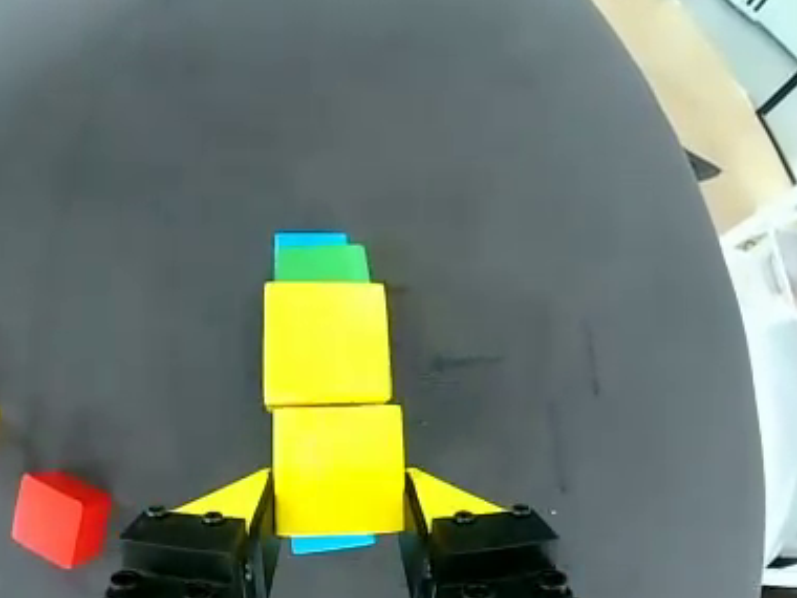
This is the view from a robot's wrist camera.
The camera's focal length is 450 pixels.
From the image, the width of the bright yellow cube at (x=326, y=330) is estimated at 2.9 centimetres.
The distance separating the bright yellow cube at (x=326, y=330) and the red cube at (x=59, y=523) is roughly 12.9 centimetres.
